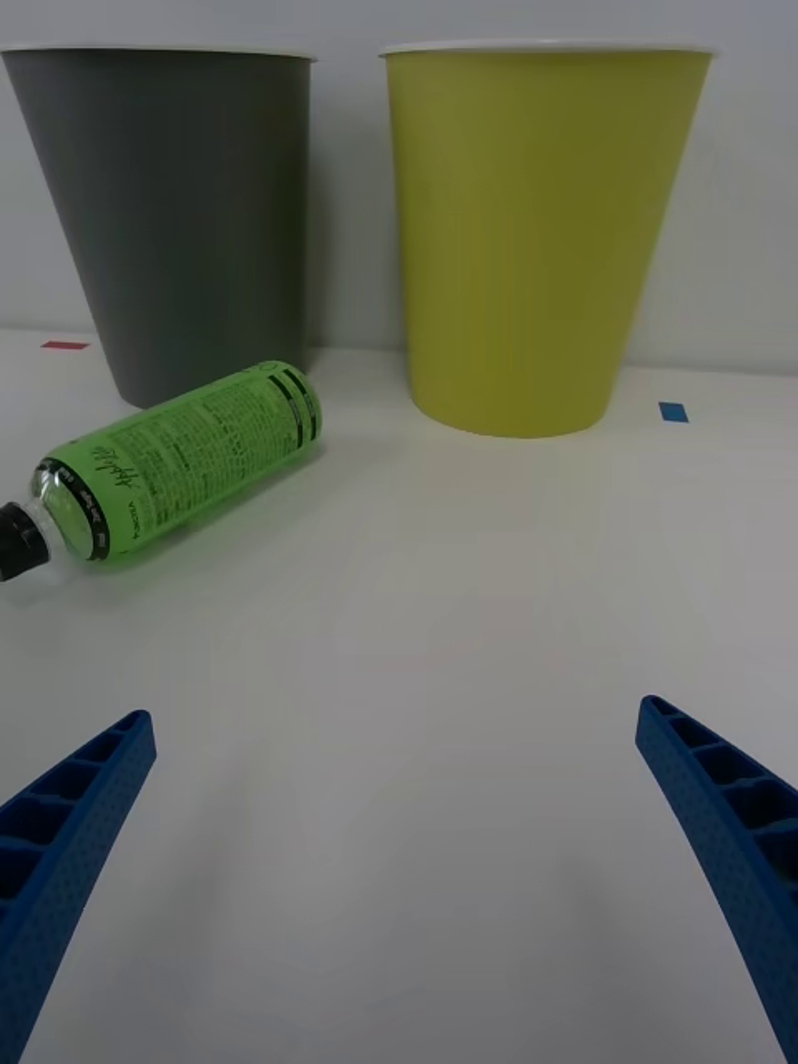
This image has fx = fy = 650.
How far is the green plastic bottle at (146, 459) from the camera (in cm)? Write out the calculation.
True size ≈ 6.0 cm
Edges: (130, 418), (175, 527)
Apparent size = sqrt((175 - 130)^2 + (527 - 418)^2) = 118 px
Depth = focal length * true size / apparent size = 650 * 6.0 / 118 = 33.1 cm
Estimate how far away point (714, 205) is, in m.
0.52
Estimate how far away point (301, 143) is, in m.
0.45
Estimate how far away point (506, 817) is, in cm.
22.5
